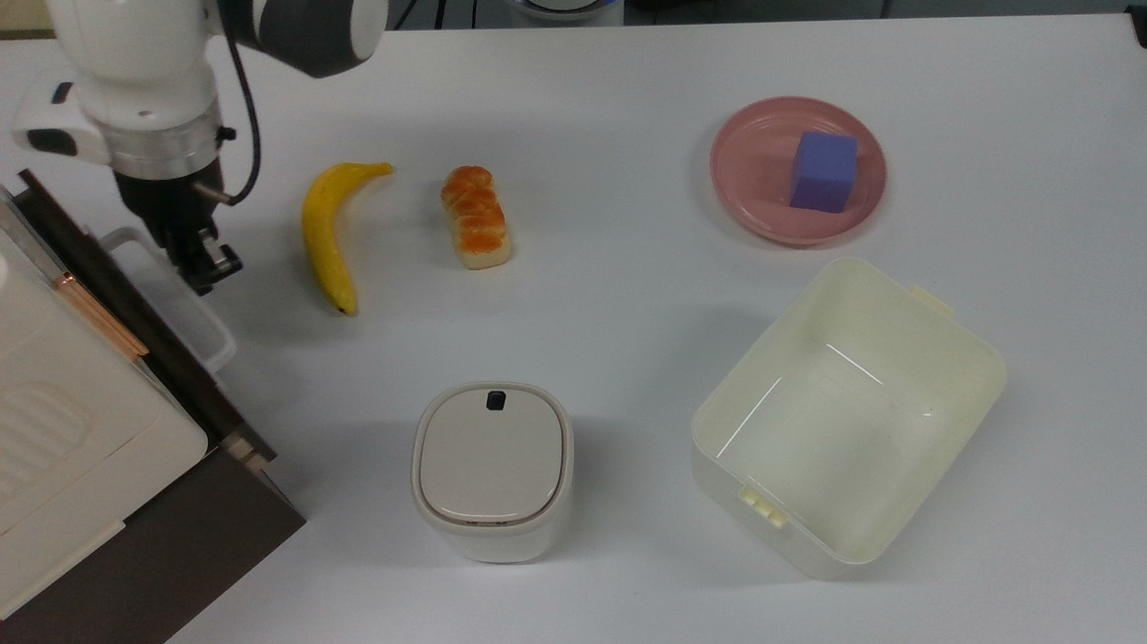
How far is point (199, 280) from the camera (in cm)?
73.2
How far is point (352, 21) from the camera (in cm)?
59.2
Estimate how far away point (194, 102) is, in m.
0.59
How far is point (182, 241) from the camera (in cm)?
71.0
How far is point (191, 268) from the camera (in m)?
0.74
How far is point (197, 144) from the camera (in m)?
0.62
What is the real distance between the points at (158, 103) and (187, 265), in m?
0.20
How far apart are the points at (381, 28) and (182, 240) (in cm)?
24.7
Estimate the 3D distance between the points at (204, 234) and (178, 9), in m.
0.20
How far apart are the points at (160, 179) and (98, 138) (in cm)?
5.2
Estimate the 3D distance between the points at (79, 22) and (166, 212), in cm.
16.8
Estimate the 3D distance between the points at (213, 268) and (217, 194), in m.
0.06
